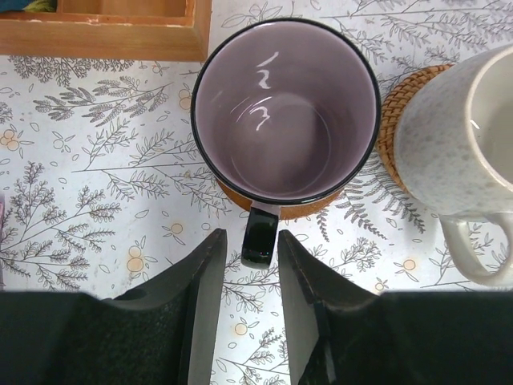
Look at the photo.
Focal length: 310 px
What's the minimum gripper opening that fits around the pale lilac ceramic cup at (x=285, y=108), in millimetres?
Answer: 85
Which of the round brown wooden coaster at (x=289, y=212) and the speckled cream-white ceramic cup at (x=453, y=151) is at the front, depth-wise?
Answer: speckled cream-white ceramic cup
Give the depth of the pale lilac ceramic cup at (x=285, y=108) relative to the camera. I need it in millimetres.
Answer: 198
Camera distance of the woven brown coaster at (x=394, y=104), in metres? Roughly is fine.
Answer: 0.23
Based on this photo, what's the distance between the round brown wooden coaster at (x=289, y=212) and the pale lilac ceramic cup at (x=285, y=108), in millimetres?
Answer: 72
